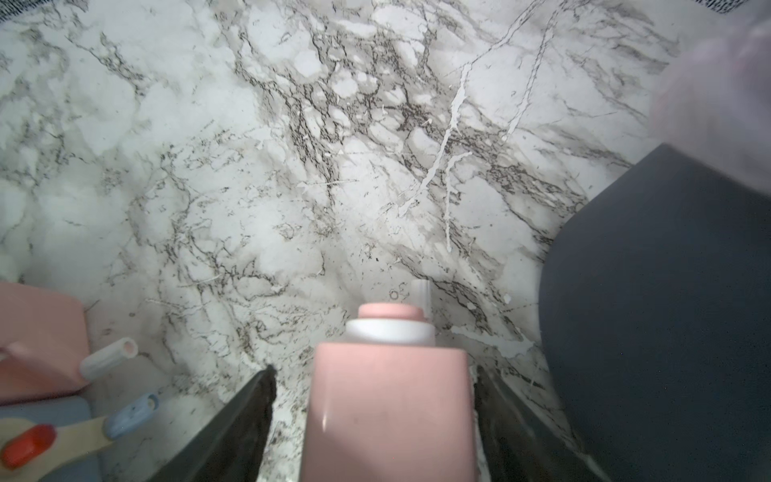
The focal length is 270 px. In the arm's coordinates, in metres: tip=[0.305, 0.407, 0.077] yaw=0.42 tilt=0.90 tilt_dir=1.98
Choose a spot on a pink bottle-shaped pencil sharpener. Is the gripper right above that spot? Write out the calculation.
Pink bottle-shaped pencil sharpener: pixel (390, 409)
Where the gripper would land: (377, 387)
Gap right in the image ≈ 0.004 m
Gap up in the image ≈ -0.004 m
Image right, in the arm's axes = (cos(yaw), sin(yaw)) = (cos(0.42), sin(0.42)) = (0.913, 0.408)
Image up, in the arm's axes = (-sin(yaw), cos(yaw)) = (-0.408, 0.913)
Move = gap right × image right + gap up × image up = 0.004 × (0.913, 0.408) + (-0.004) × (-0.408, 0.913) = (0.005, -0.002) m
New position = tip + move = (0.305, 0.407) + (0.005, -0.002) = (0.310, 0.405) m
Distance to move = √(0.005² + (-0.002)²) = 0.005 m
Lined up (within 0.02 m)? 0.005 < 0.02, so yes
